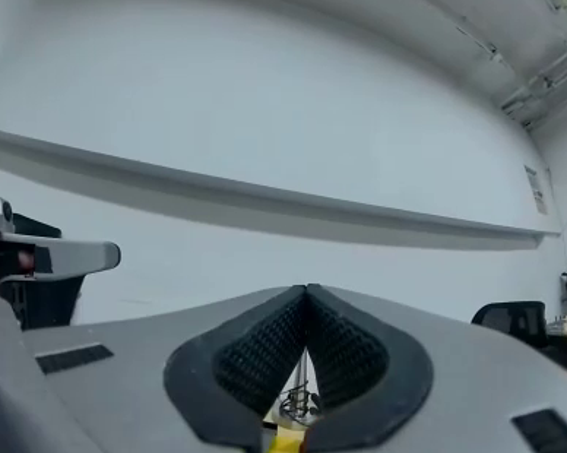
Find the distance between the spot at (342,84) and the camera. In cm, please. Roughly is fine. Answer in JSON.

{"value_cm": 110}

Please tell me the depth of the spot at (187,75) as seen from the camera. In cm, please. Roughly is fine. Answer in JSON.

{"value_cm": 89}

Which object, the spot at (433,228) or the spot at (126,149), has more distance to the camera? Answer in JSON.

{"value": "spot at (433,228)"}

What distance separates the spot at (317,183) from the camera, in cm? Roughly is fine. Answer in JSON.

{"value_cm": 92}

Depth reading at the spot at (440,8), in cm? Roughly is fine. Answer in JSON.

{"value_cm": 98}

